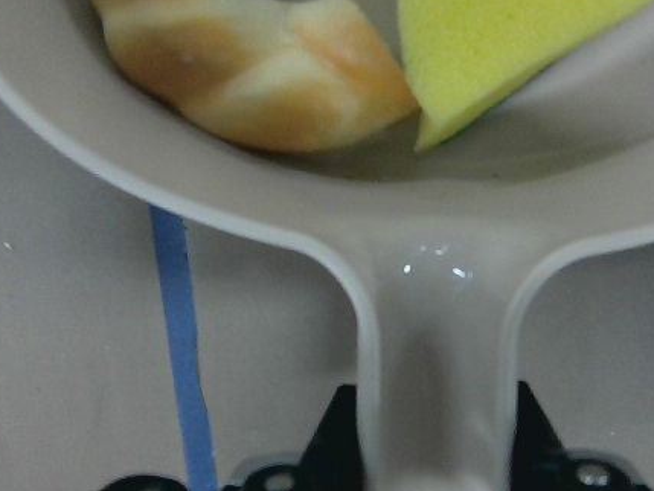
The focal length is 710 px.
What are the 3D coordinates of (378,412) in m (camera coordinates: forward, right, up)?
(0.129, 0.010, -0.031)

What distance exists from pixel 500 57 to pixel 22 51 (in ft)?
0.33

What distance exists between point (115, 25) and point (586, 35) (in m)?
0.10

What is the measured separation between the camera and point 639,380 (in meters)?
0.22

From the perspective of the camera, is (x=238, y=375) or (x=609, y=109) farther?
(x=238, y=375)

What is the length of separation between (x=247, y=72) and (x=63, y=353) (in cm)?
12.3

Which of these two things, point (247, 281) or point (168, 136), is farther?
point (247, 281)

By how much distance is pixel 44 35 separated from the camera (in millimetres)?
149

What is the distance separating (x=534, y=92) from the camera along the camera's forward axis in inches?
7.07

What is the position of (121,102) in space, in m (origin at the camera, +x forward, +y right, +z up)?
(0.154, -0.043, 0.030)

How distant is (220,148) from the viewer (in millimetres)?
161

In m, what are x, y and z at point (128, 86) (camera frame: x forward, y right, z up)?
(0.163, -0.044, 0.036)

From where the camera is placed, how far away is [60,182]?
0.734 ft

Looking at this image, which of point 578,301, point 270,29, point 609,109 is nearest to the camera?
point 270,29

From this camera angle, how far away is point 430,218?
0.14m

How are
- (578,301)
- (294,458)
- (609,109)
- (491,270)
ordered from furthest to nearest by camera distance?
1. (578,301)
2. (609,109)
3. (491,270)
4. (294,458)

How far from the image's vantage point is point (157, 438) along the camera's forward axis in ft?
0.76

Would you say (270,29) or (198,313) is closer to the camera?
(270,29)

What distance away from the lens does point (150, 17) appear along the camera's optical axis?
15.3 cm

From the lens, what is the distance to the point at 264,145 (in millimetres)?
162

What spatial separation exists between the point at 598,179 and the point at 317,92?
0.212ft

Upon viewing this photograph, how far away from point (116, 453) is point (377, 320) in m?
0.14

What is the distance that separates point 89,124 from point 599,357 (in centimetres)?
16.8
